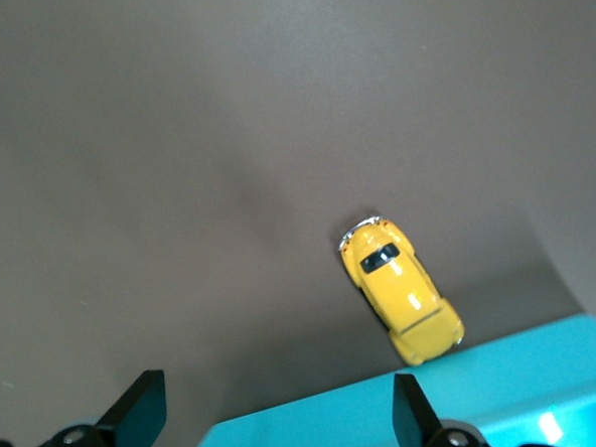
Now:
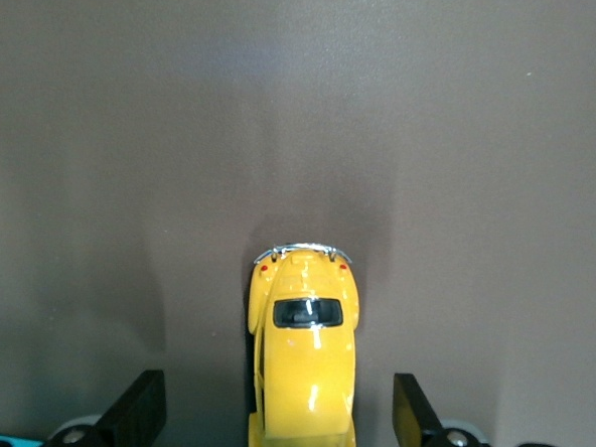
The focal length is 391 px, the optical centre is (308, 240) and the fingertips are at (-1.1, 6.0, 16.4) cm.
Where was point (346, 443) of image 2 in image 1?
[451, 318]
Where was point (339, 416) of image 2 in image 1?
[432, 303]
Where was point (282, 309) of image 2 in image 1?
[366, 264]
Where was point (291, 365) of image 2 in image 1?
[385, 288]
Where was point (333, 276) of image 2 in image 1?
[383, 231]
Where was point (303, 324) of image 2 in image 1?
[379, 264]
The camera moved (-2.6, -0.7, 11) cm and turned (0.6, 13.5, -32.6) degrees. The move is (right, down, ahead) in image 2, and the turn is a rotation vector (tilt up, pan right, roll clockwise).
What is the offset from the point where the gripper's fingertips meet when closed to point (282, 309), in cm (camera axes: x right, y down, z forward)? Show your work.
In image 1: (366, 264)
Lens distortion: small
Without the rotation = (366, 264) rotated by (-0.6, -13.5, 32.6) degrees = (255, 270)
Parallax in y = 270 - 309 = -39 px
Pixels from centre = 270 - 240 = 30 px
Depth = (focal length * move down - pixels from centre * move ahead) / parallax = (391 * (-0.7) - 30 * 11) / (-39) = (-273.7 - 330) / (-39) = -603.7 / (-39) = 15.5 cm
Right of the camera = (x - centre x) * depth / focal length = (282 - 308) * 15.5 / 391 = -1.0 cm
Down from the camera = (y - centre y) * depth / focal length = (309 - 240) * 15.5 / 391 = 2.7 cm
From the fingertips = (right, down, depth) - fingertips = (-1.0, 2.7, 15.5) - (-1.1, 6.0, 16.4) = (0.1, -3.3, -0.9) cm
If I closed now, would that point be between the fingertips? no
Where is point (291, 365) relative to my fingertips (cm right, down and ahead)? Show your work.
In image 1: (385, 288)
Lens distortion: small
Without the rotation = (385, 288) rotated by (-0.6, -13.5, 32.6) degrees = (258, 300)
Parallax in y = 300 - 365 = -65 px
Pixels from centre = 300 - 240 = 60 px
Depth = (focal length * move down - pixels from centre * move ahead) / parallax = (391 * (-0.7) - 60 * 11) / (-65) = (-273.7 - 660) / (-65) = -933.7 / (-65) = 14.4 cm
Right of the camera = (x - centre x) * depth / focal length = (291 - 308) * 14.4 / 391 = -0.6 cm
Down from the camera = (y - centre y) * depth / focal length = (365 - 240) * 14.4 / 391 = 4.6 cm
From the fingertips = (right, down, depth) - fingertips = (-0.6, 4.6, 14.4) - (-1.1, 6.0, 16.4) = (0.5, -1.4, -2.0) cm
If I closed now, would that point be between the fingertips? maybe
